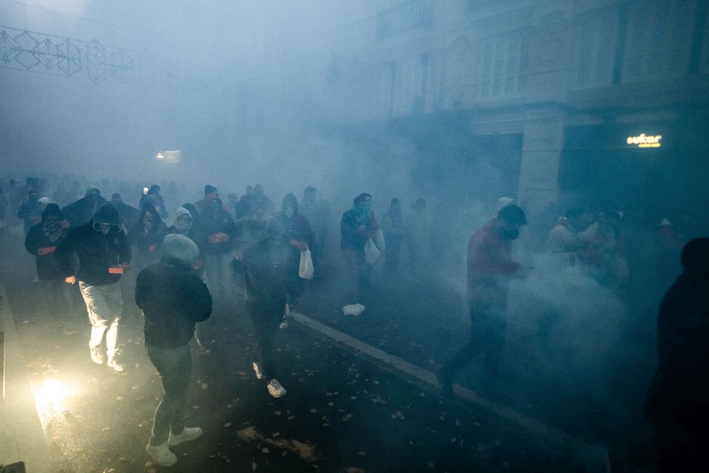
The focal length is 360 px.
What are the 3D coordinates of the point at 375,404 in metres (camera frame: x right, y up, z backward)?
(0.20, -1.68, -3.62)

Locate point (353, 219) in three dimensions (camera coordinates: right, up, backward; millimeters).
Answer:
(-30, 299, -6221)

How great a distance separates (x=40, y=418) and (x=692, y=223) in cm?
1125

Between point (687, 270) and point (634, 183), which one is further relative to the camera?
point (634, 183)

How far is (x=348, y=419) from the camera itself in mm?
3389

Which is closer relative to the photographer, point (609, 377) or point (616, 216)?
point (609, 377)

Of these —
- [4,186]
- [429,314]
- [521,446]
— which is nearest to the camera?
[521,446]

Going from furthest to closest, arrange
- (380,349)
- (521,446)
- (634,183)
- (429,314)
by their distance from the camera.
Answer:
(634,183) > (429,314) > (380,349) > (521,446)

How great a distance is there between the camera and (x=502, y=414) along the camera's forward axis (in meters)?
3.45

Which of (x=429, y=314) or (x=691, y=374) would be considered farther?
(x=429, y=314)

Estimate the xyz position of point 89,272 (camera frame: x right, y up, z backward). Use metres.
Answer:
(-2.86, -0.38, -3.81)

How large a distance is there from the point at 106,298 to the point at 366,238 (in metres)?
3.82

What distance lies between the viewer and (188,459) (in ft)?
9.43

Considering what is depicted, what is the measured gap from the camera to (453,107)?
36.7 ft

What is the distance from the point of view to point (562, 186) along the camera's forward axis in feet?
31.1

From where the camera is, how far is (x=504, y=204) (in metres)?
4.76

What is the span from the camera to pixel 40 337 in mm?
4891

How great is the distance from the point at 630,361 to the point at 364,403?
3.43 m

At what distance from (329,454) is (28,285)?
7.76 metres

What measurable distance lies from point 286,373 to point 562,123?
9.08 m

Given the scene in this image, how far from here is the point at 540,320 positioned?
5.22 metres

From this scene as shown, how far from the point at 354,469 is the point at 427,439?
0.71 meters

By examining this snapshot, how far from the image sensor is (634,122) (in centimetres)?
834
